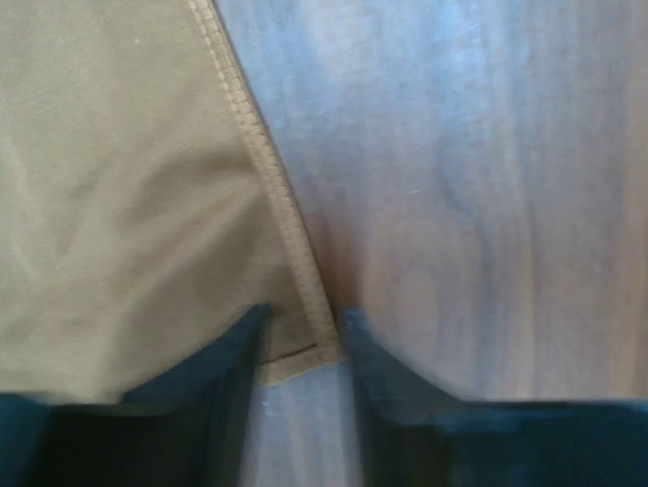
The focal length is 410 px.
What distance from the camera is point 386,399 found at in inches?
2.80

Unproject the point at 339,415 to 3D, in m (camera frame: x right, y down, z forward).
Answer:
(0.006, 0.068, 0.160)

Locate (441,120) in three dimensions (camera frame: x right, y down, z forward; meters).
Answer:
(0.038, -0.040, 0.133)

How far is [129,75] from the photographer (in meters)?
0.137

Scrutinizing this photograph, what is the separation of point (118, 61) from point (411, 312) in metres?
0.132

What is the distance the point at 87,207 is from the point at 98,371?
6.7cm

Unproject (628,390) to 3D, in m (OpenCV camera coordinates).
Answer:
(0.113, 0.054, 0.149)

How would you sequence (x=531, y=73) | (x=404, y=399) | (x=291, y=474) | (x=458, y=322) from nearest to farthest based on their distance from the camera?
(x=404, y=399)
(x=531, y=73)
(x=458, y=322)
(x=291, y=474)

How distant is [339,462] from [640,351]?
0.120 meters

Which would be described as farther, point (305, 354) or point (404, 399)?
point (305, 354)

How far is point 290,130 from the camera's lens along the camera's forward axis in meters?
0.137

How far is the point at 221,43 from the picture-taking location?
13.3 cm

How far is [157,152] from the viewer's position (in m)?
0.143

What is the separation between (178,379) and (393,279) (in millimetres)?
85

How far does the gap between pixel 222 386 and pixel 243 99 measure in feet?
0.310

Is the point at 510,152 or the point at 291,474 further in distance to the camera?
the point at 291,474

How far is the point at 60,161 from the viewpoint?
146 mm

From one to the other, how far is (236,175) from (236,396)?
81 millimetres

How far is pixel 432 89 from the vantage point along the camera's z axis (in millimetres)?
131

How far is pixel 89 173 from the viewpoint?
0.146 m

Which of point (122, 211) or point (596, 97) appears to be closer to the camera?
point (596, 97)

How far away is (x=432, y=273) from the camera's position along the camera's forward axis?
0.145 m

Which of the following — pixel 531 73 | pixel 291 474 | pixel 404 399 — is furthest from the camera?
pixel 291 474
